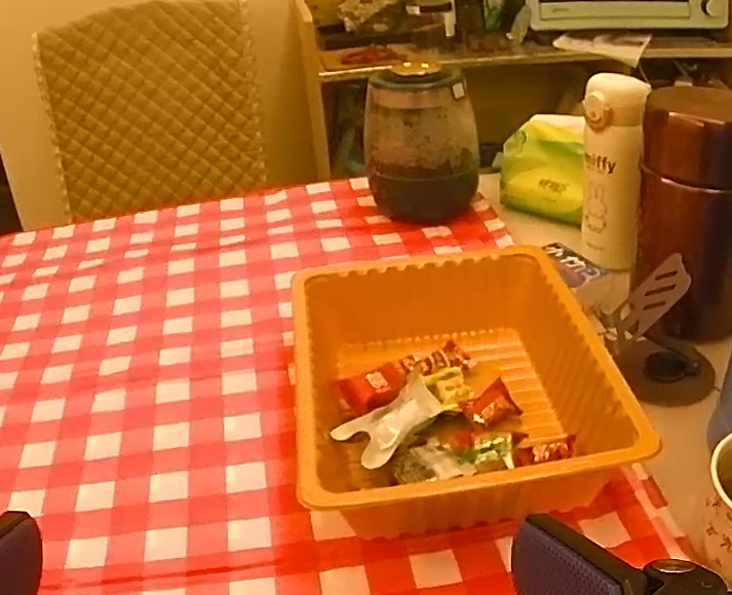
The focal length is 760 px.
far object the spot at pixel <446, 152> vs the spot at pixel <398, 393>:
the spot at pixel <446, 152>
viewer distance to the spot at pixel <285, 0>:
5.2 ft
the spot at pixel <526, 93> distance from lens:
5.4 ft
